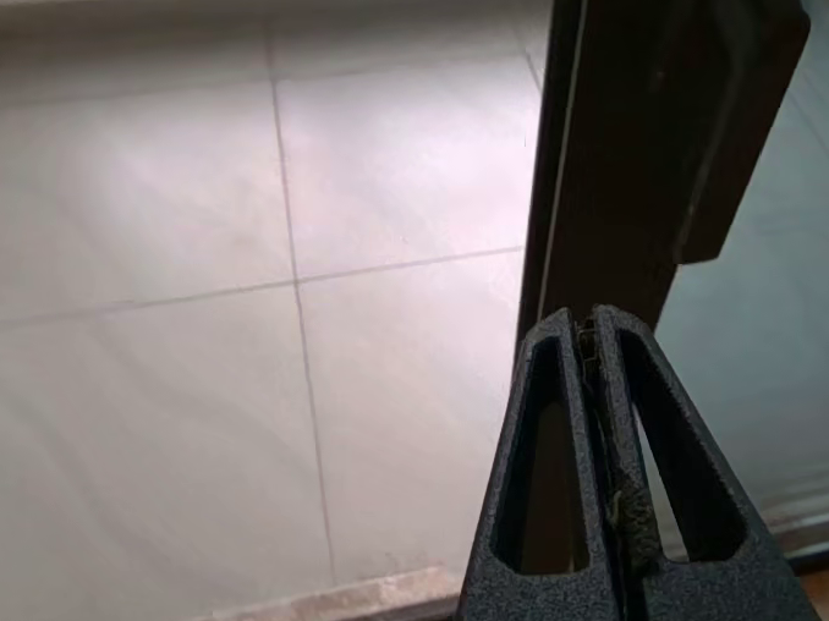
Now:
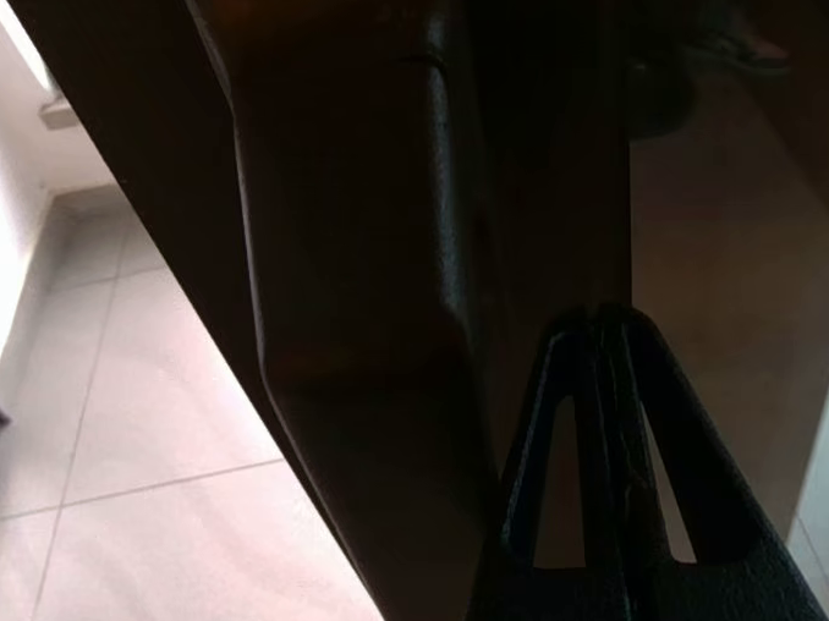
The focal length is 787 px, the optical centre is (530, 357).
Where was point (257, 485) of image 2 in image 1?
[158, 322]
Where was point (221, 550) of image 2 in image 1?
[123, 380]
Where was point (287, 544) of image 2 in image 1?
[189, 376]
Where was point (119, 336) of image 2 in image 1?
out of view
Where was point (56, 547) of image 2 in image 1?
out of view
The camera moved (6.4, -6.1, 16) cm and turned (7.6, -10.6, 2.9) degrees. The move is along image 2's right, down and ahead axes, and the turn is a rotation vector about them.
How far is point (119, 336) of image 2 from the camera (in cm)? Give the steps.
Same point in image 1: out of view, so can't triangulate
Depth by eye ~ 159.5 cm
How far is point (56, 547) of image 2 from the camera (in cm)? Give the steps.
Same point in image 1: out of view, so can't triangulate
Depth by eye ~ 127.2 cm
